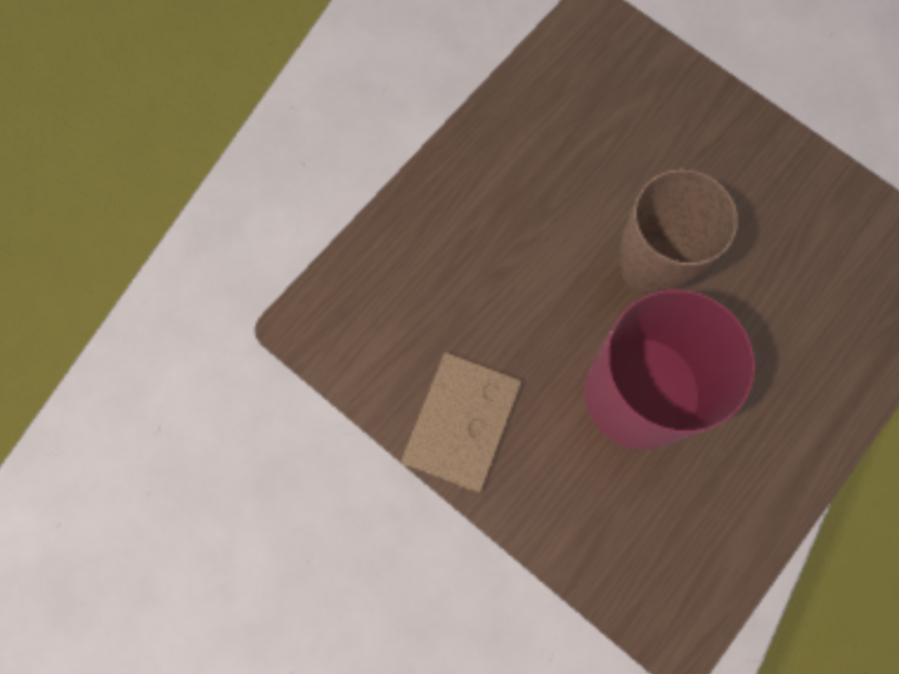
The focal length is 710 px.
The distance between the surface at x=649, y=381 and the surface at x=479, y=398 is 13.2 centimetres.
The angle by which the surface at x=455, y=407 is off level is 0°.
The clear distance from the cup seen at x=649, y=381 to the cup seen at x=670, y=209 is 2.2 centimetres.
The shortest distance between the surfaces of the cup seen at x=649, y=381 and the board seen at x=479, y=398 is 4.9 centimetres.
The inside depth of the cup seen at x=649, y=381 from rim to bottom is 9.6 centimetres.
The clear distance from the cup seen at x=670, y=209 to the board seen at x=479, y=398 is 11.4 centimetres.
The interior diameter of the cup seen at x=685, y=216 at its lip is 6.7 centimetres.
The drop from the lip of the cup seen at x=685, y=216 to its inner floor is 8.5 centimetres.
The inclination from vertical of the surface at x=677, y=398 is 90°.
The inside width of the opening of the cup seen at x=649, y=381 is 9.1 centimetres.
